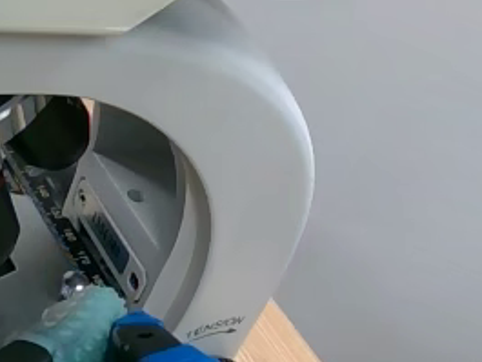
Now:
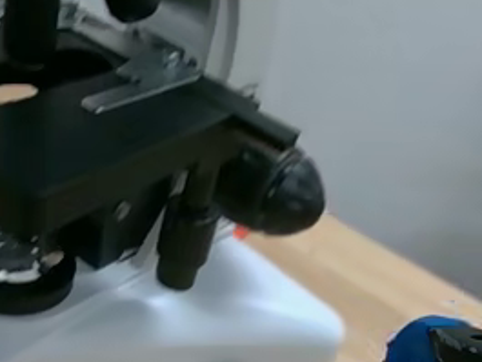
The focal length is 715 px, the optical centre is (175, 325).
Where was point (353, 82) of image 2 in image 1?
out of view
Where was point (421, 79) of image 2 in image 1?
out of view
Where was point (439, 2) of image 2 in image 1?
out of view
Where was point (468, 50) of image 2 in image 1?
out of view
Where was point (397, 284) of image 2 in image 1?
out of view
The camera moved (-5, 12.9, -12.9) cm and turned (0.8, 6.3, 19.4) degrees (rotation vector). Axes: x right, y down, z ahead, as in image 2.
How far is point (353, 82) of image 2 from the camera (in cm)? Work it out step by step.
In image 1: out of view, so can't triangulate
Estimated depth ~ 128.9 cm
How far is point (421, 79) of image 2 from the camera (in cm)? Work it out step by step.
In image 1: out of view, so can't triangulate
Estimated depth ~ 129.4 cm
